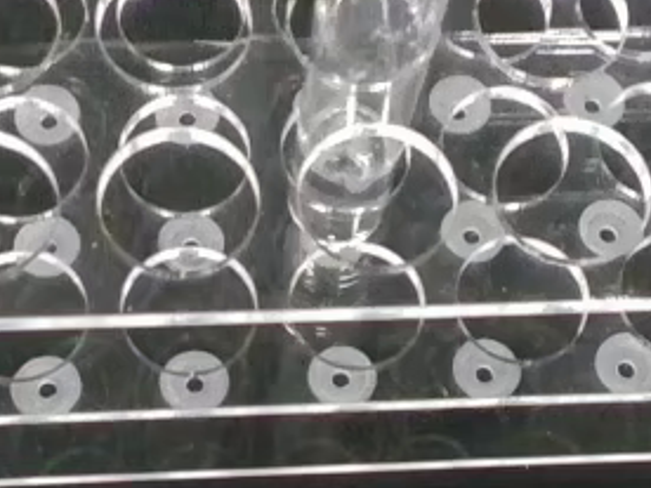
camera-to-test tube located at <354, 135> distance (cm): 19
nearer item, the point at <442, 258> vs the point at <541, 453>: point at <442, 258>
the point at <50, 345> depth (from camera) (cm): 23
